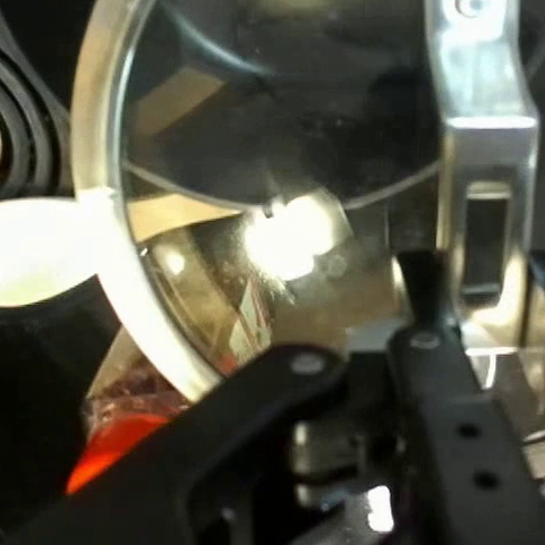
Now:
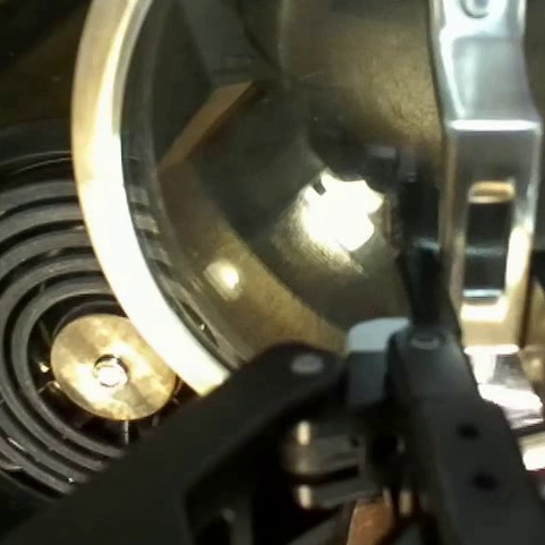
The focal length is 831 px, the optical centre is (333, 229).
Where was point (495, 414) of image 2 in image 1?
on the gripper
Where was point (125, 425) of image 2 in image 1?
out of view
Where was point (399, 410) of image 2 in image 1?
on the gripper
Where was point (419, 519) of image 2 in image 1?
on the gripper
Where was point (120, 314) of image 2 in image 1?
out of view
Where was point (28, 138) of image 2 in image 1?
out of view
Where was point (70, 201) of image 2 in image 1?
out of view
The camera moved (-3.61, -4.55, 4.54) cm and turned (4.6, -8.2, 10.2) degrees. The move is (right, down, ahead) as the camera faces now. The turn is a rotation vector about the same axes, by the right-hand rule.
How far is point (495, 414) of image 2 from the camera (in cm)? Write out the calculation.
In image 1: it moves with the camera, so can't triangulate
Estimated depth ~ 10.2 cm
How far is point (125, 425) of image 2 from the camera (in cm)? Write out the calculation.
In image 1: out of view, so can't triangulate
Estimated depth ~ 40.5 cm
